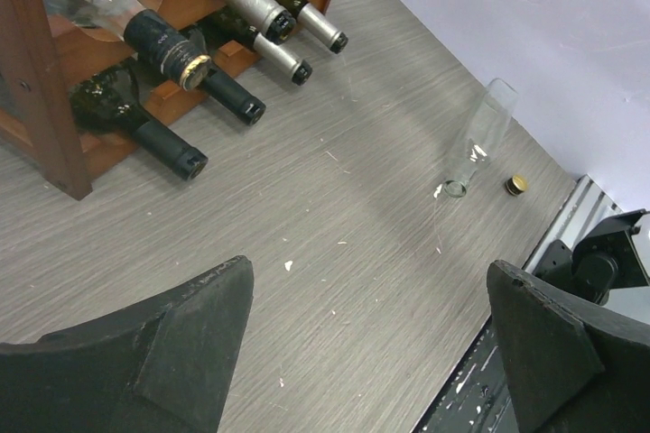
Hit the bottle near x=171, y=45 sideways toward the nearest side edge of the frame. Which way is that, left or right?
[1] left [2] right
[1] left
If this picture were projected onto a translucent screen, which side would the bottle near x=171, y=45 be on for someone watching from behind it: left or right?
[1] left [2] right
[2] right
